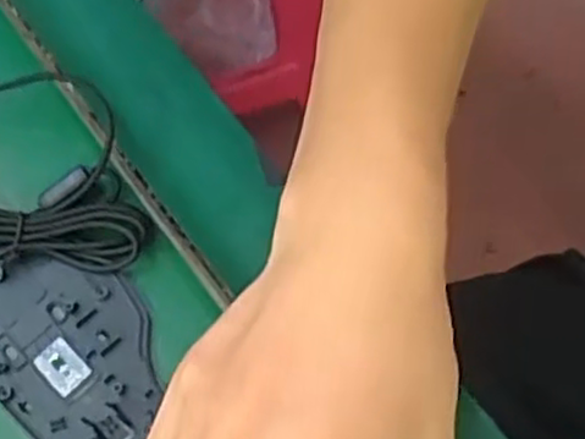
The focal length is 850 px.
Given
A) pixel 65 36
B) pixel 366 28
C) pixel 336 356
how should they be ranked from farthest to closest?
pixel 65 36 → pixel 366 28 → pixel 336 356

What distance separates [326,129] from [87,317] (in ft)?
0.453

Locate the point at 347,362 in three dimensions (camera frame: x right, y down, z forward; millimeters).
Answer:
(16, 44, 265)

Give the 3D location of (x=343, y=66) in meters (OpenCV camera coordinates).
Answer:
(0.017, -0.053, 0.301)

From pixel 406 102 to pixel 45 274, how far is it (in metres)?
0.177

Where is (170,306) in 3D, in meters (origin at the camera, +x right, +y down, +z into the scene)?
(-0.053, 0.037, 0.363)

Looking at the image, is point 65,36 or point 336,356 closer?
point 336,356

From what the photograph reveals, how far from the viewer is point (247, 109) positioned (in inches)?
44.31

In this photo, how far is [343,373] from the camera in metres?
0.263

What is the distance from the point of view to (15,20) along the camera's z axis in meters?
0.428

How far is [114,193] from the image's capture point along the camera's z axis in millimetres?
385

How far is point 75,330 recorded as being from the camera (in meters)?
0.357

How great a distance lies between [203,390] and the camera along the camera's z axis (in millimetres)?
285

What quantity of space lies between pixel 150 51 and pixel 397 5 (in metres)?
0.146

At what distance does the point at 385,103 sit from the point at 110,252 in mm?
145

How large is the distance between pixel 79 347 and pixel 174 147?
10.4 centimetres

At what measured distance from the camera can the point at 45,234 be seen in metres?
0.367

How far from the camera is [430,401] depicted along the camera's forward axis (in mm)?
273

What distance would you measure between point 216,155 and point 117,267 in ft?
0.228

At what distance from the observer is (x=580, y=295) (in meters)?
0.540

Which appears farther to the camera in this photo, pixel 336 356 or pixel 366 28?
pixel 366 28

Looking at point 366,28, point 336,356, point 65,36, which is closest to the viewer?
point 336,356
